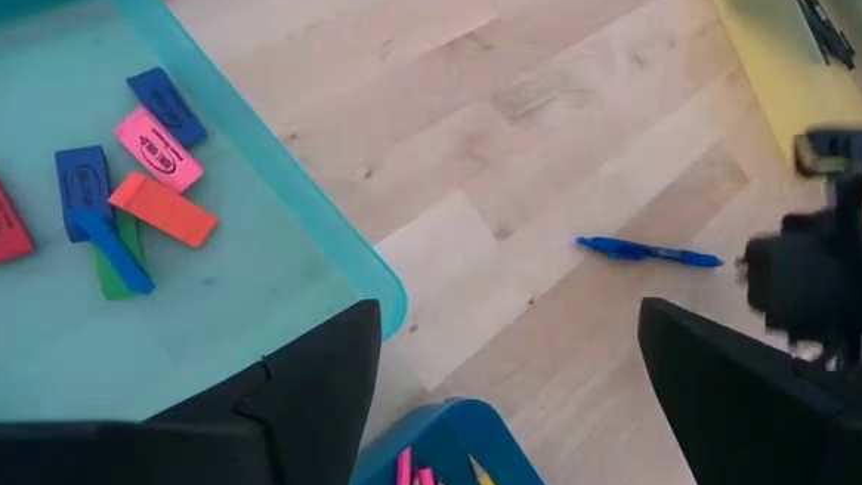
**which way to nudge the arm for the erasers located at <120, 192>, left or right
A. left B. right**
A

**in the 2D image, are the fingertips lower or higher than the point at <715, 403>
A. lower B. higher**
B

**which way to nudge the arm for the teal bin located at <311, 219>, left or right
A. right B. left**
B

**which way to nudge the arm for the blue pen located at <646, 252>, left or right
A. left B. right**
B

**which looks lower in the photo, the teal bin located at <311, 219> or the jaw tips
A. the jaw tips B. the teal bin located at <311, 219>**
A

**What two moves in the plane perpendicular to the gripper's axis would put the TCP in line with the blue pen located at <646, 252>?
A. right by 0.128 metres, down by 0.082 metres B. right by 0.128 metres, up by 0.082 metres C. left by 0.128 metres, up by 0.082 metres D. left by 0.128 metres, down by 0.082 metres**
A

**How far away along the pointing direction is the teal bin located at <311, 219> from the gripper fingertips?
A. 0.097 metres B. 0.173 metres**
B

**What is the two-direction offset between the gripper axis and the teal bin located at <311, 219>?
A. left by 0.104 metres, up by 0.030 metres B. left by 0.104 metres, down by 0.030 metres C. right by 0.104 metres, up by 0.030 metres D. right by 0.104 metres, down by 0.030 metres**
B

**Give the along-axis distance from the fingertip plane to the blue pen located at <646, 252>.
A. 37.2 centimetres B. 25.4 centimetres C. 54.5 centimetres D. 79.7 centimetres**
B

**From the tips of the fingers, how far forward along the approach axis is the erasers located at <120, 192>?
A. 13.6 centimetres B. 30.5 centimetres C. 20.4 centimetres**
A

